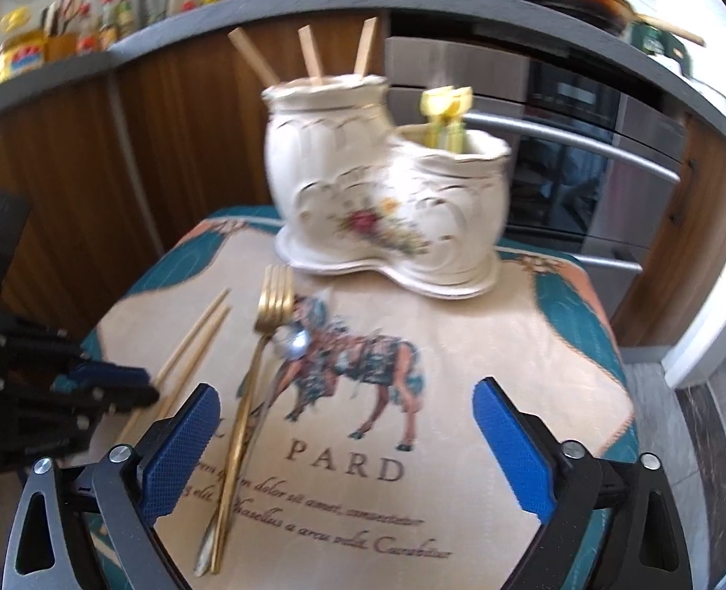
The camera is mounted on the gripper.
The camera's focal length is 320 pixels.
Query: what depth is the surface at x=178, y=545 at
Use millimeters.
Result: about 106 mm
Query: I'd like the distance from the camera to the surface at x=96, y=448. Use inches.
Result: about 5 in
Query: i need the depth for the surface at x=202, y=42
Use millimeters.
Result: about 323 mm
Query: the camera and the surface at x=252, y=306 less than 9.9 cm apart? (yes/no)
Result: no
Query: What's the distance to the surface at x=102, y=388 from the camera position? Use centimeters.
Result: about 13 cm
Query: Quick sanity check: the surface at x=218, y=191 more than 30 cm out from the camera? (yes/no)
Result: yes
